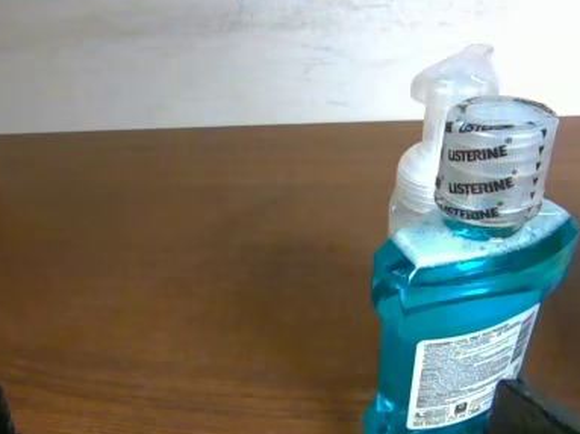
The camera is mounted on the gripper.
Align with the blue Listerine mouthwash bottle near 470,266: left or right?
Right!

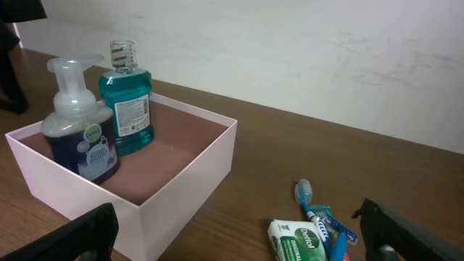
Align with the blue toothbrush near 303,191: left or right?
Right!

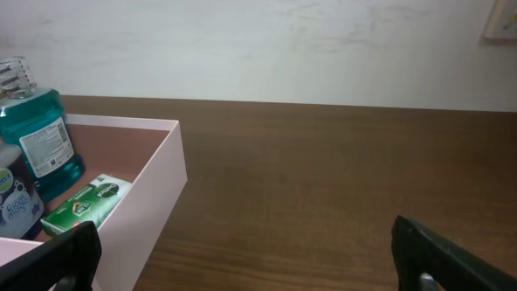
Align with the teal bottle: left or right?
Left!

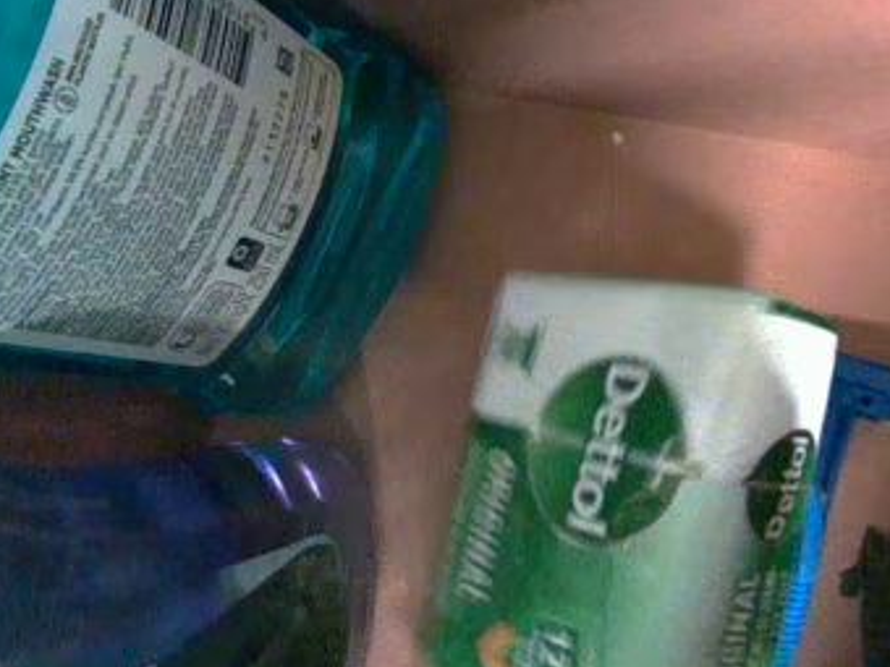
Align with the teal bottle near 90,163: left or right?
Left!

